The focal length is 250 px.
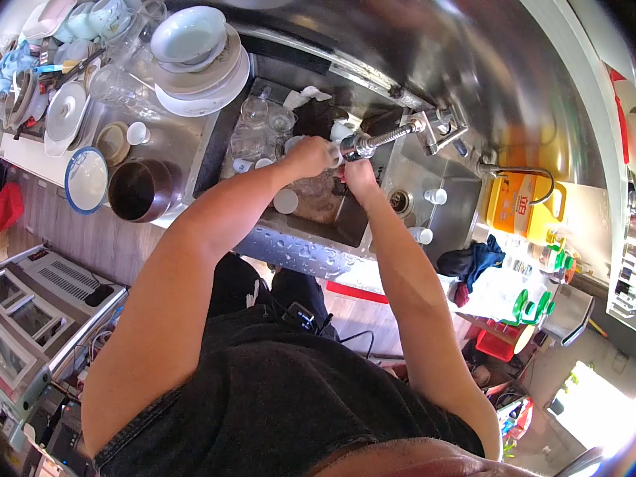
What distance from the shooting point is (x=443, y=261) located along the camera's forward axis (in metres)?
0.73

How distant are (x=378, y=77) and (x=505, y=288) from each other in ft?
2.92

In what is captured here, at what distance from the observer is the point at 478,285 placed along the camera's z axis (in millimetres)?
745

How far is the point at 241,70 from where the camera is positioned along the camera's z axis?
16.36 inches

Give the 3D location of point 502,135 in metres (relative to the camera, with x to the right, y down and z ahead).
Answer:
(0.649, -0.351, 0.619)

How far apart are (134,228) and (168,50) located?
1.28m

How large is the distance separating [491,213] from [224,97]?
0.85 meters

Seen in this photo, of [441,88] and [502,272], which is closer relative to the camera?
[441,88]

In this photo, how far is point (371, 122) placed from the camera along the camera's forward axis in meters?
0.70

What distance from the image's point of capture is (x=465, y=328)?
7.806 ft

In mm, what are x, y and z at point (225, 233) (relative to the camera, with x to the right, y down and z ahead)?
(-126, -7, 318)

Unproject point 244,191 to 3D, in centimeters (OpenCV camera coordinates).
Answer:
(-10.7, -6.8, 34.1)

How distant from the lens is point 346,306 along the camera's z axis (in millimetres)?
1662

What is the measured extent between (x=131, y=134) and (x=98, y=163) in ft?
0.41

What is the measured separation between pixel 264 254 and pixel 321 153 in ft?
0.83

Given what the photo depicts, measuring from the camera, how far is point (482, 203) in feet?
2.24

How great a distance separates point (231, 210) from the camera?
31.5cm

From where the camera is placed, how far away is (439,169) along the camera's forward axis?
81.9 centimetres

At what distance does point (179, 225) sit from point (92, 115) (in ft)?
1.64
